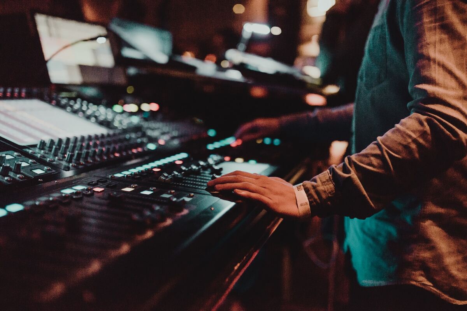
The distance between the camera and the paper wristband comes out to 71.4 cm.
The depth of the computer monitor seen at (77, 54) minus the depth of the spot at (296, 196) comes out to 45.0 cm.
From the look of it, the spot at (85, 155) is 82.2 cm from the camera.
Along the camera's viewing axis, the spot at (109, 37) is 127.4 cm out.
